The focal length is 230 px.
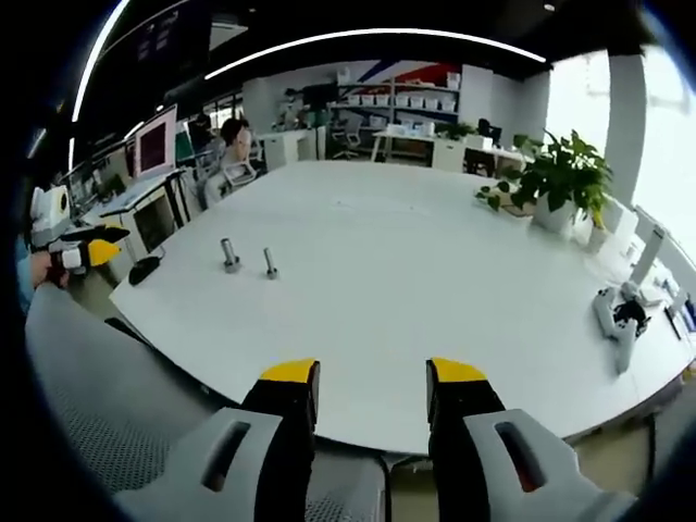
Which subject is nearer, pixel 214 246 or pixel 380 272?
pixel 380 272

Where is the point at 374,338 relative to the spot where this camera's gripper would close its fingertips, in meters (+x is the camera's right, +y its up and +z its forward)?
(0.001, -0.054, 0.171)

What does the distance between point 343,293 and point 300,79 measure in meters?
6.578

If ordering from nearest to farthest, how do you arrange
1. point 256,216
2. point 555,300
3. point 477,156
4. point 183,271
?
point 555,300 < point 183,271 < point 256,216 < point 477,156

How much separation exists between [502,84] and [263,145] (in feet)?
17.799

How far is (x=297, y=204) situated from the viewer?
672 millimetres

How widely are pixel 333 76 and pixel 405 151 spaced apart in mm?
2870

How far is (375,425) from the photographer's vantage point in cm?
19.9

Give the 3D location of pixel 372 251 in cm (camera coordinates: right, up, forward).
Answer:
(1.4, 1.3, 46.8)

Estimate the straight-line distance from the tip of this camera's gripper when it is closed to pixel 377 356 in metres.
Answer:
0.164

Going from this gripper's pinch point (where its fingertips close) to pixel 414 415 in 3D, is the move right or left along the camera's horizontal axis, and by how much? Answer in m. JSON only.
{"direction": "right", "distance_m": 0.044}

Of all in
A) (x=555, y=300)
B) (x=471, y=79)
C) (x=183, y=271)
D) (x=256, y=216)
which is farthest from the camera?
(x=471, y=79)

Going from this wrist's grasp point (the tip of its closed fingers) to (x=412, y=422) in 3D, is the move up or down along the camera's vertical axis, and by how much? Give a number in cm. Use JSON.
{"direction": "down", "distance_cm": 12.6}

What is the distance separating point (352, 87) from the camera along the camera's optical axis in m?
4.525

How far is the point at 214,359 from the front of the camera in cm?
24.8

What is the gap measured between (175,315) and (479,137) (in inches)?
132.66

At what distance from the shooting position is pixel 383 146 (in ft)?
15.188

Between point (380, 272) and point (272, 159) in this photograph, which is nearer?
point (380, 272)

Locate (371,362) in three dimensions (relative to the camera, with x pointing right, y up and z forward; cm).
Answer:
(0.7, -13.2, 26.8)

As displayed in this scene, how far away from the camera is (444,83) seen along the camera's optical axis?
400.4cm

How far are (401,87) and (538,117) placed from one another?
3.186 metres

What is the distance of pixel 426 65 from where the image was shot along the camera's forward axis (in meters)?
3.877

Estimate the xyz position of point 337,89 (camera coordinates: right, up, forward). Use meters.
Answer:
(-0.513, 3.094, 3.355)

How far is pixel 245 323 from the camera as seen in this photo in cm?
30.6

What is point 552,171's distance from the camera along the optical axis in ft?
1.625

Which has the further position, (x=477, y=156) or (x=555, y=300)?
(x=477, y=156)

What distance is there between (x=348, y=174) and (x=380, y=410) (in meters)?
0.920
